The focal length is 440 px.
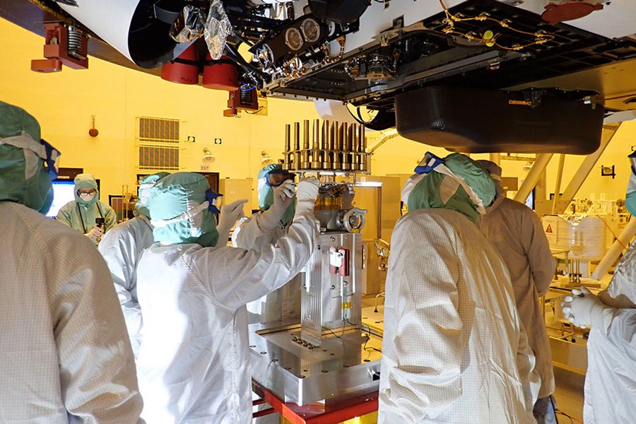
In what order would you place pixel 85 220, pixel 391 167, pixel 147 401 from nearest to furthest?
pixel 147 401 < pixel 85 220 < pixel 391 167

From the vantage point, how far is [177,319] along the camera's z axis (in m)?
1.62

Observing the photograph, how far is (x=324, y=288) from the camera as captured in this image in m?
1.95

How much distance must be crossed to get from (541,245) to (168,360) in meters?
1.95

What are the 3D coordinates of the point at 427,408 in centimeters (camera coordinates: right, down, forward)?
(31, 56, 126)

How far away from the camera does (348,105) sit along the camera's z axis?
8.51ft

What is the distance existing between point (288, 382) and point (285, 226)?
1159 mm

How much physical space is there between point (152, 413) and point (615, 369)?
187 cm

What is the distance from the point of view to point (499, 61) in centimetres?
157

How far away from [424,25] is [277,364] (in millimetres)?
1358

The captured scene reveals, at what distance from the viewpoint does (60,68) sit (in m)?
1.76

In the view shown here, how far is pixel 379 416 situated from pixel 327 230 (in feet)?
2.66

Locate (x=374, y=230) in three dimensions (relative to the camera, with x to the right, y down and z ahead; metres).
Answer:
(0.69, 0.23, 5.35)

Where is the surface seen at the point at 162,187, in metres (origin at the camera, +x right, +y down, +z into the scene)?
(-0.61, -0.10, 1.72)

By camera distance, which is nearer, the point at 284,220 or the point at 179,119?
the point at 284,220

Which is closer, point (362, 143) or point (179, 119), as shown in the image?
point (362, 143)

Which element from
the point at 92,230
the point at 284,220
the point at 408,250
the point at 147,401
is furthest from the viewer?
the point at 92,230

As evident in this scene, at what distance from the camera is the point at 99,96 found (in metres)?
6.13

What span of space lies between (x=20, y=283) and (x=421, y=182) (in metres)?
1.25

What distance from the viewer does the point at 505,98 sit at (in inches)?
77.4

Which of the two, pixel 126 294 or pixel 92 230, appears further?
pixel 92 230

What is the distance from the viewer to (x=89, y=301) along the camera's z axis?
3.06ft

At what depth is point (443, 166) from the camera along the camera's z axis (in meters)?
1.56
